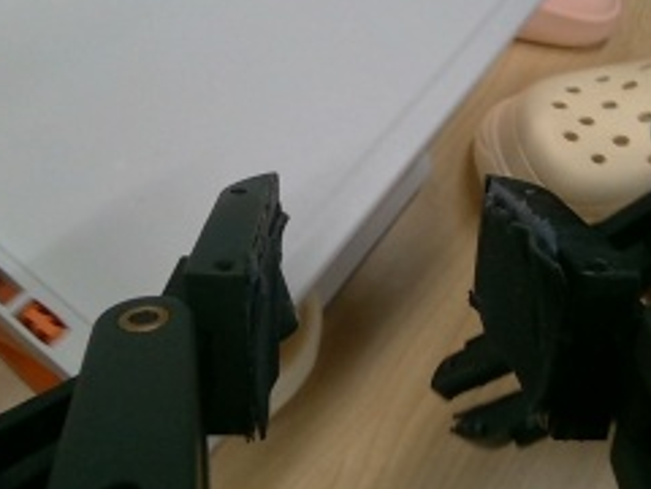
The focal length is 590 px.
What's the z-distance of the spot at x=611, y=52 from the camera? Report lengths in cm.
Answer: About 46.3 centimeters from the camera.
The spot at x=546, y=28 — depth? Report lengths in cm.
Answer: That's 43.3 centimeters.
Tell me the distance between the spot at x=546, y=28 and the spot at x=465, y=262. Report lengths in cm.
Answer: Approximately 21.1 centimeters.
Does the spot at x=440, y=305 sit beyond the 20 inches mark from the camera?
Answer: No.
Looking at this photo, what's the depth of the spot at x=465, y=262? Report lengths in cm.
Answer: 34.6 centimeters or so.
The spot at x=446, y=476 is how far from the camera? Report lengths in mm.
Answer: Approximately 289 millimeters.
